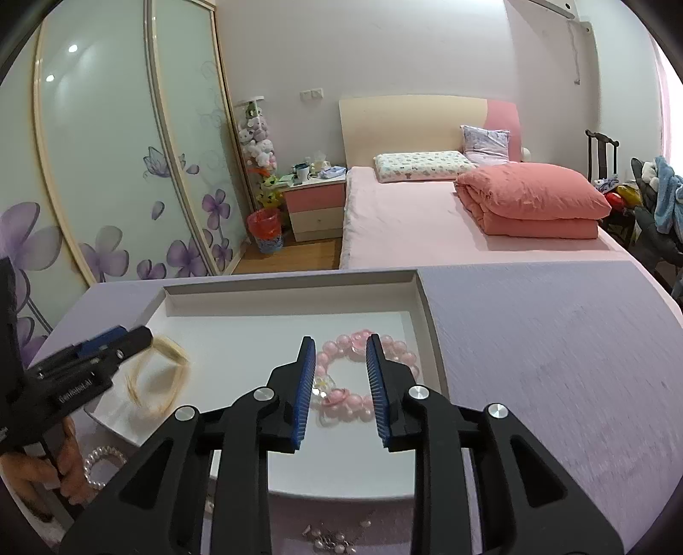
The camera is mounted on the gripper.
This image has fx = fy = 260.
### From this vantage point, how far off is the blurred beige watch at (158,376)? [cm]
Close to 22.1 centimetres.

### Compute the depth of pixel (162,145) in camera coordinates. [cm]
Approximately 108.9 centimetres.

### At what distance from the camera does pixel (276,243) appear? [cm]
Around 196.7 centimetres.

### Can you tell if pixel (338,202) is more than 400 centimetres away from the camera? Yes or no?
No.

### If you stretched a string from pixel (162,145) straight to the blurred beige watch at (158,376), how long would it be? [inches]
~57.5 inches

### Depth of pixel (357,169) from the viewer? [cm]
191.9 centimetres.

